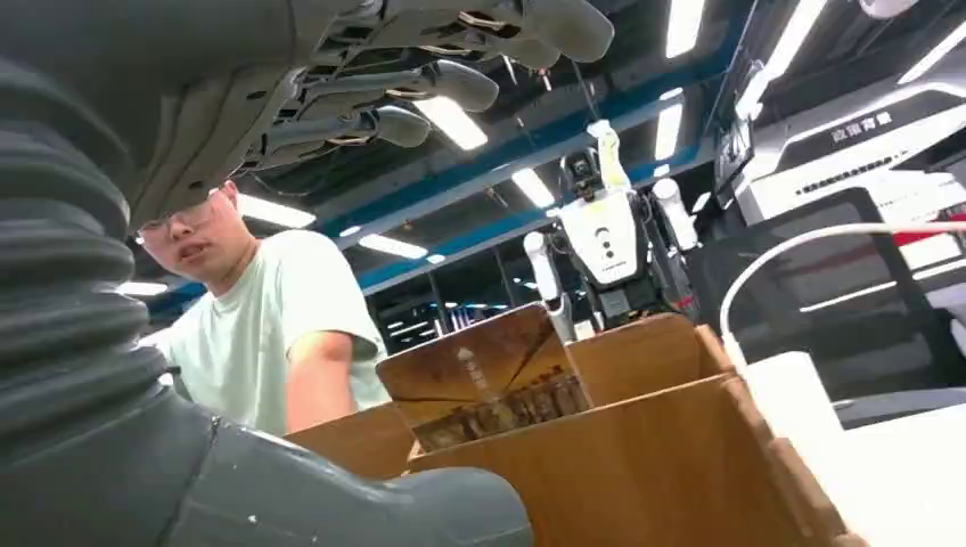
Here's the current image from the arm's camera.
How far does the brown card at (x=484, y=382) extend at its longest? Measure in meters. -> about 0.051 meters
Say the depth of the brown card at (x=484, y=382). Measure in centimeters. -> about 13.8 centimeters
